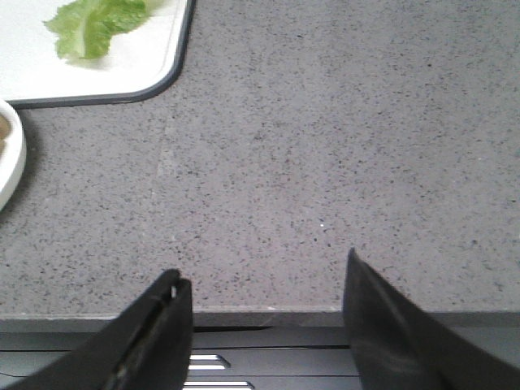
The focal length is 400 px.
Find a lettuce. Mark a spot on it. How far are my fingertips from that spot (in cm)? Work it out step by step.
Where the fingertips would meet: pixel (267, 295), depth: about 11.7 cm
Lettuce: pixel (85, 24), depth: about 41.0 cm
Forward = object depth - fingertip depth = 41.0 - 11.7 = 29.3 cm
Right of the fingertips: about -17.7 cm
Down from the fingertips: about -19.5 cm
Distance = sqrt(forward^2 + right^2 + down^2) = sqrt(29.3^2 + (-17.7)^2 + (-19.5)^2) = 39.4 cm
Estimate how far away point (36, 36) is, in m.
0.448
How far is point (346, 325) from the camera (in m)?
0.112
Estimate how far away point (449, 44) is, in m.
0.369
